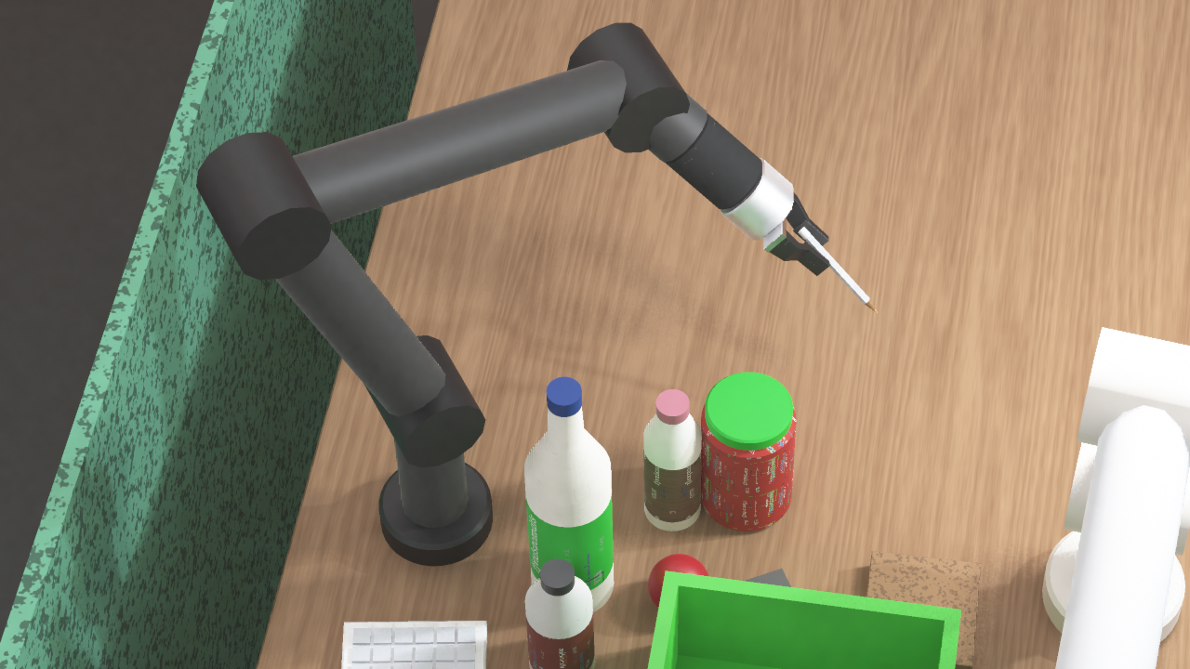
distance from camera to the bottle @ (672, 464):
280 centimeters
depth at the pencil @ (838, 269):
287 centimeters
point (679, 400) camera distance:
277 centimeters
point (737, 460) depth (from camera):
278 centimeters
